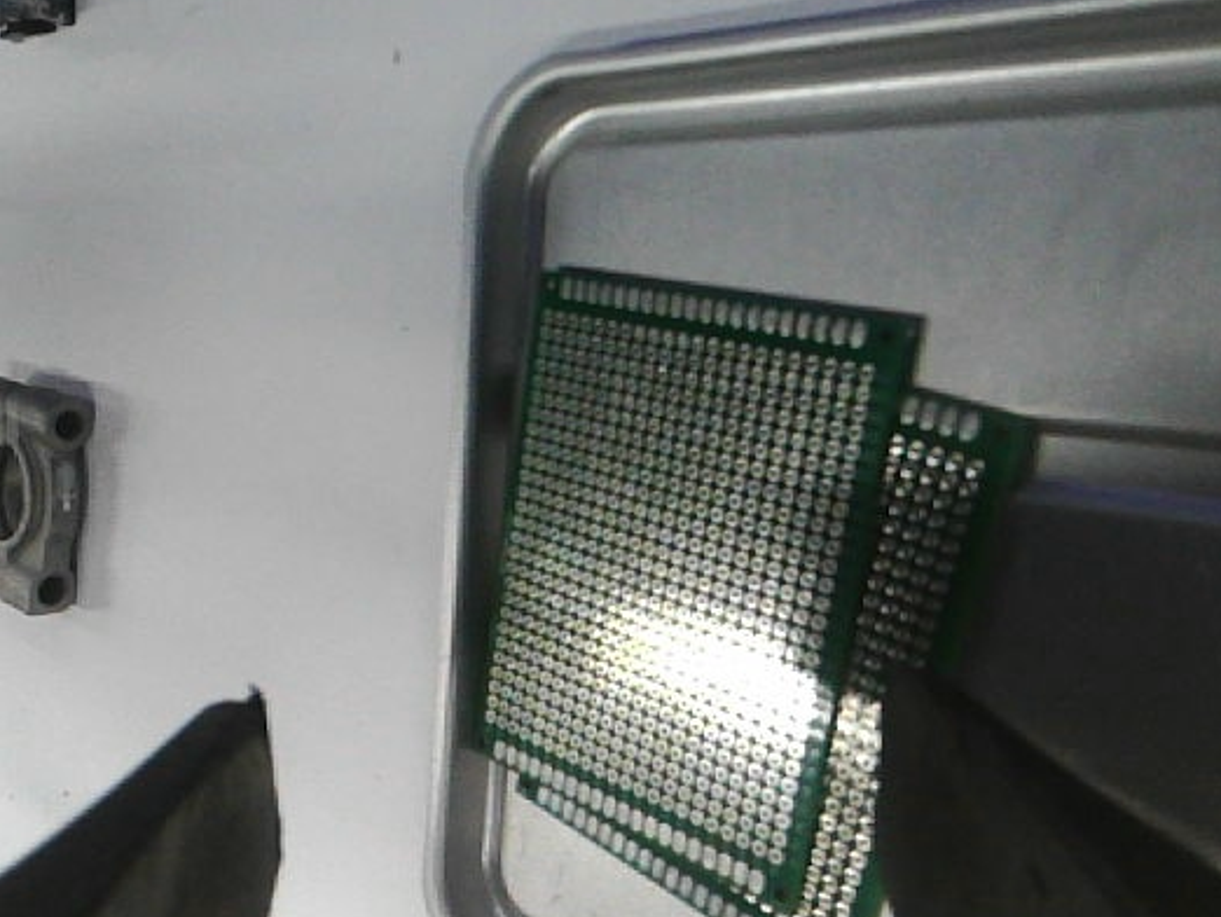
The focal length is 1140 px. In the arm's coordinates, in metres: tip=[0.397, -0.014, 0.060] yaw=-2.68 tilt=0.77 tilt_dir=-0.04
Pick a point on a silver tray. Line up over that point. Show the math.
Silver tray: pixel (1060, 169)
Spot straight below the gripper: (818, 679)
Gap right in the picture ≈ 0.032 m
Gap up in the picture ≈ 0.064 m
Picture right, in the arm's axes = (cos(yaw), sin(yaw)) = (cos(-2.68), sin(-2.68)) = (-0.895, -0.445)
Picture up, in the arm's axes = (-sin(yaw), cos(yaw)) = (0.445, -0.895)
Move = gap right * picture right + gap up * picture up = 0.032 * (-0.895, -0.445) + 0.064 * (0.445, -0.895) = (0.000, -0.072) m
Target = tip + move = (0.397, -0.014) + (0.000, -0.072) = (0.397, -0.086) m
Length of the move = sqrt(0.000^2 + (-0.072)^2) = 0.072 m
Lined up before moving (within 0.02 m)? 0.072 >= 0.02, so no
